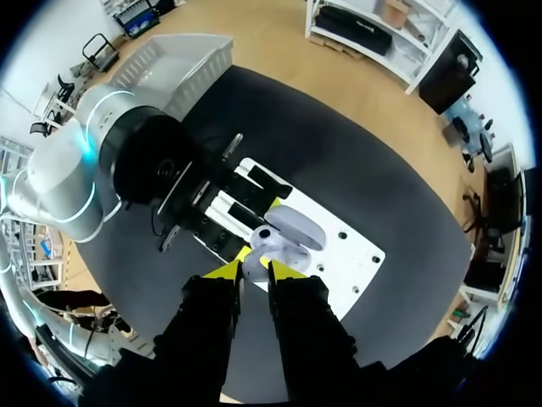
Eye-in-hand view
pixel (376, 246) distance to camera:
256 mm
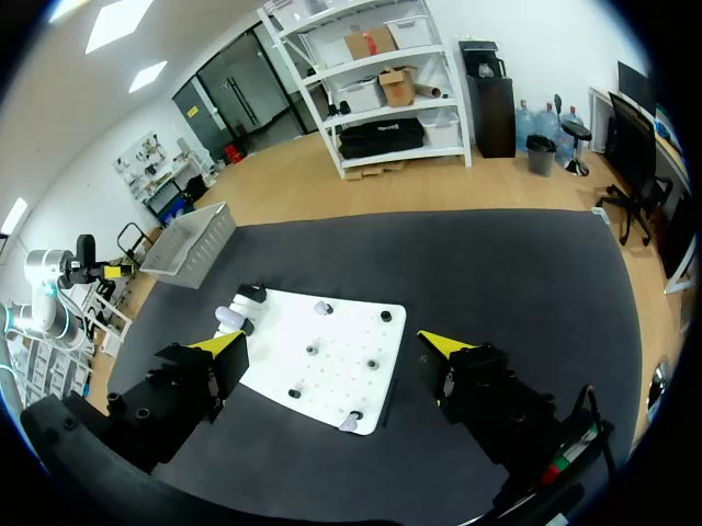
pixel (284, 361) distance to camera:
277 mm
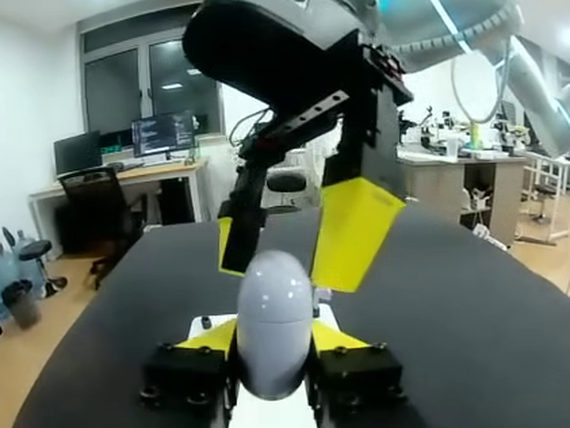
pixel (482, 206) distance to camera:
1535 mm
